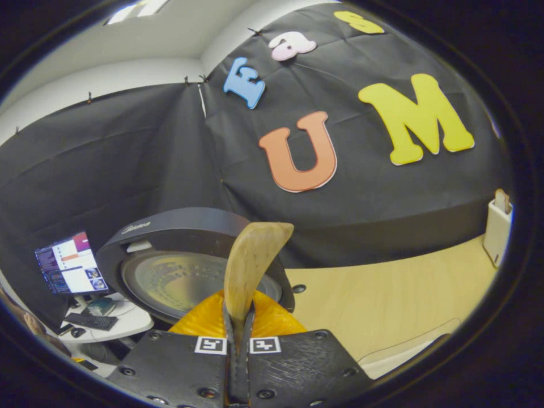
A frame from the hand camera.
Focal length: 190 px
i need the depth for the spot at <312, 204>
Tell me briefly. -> Roughly 0.734 m.
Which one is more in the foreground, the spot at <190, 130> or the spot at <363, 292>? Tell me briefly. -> Pretty sure it's the spot at <363, 292>.
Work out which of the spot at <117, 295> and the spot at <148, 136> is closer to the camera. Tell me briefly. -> Should be the spot at <117, 295>.
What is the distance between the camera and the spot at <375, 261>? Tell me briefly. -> 0.615 m, roughly.
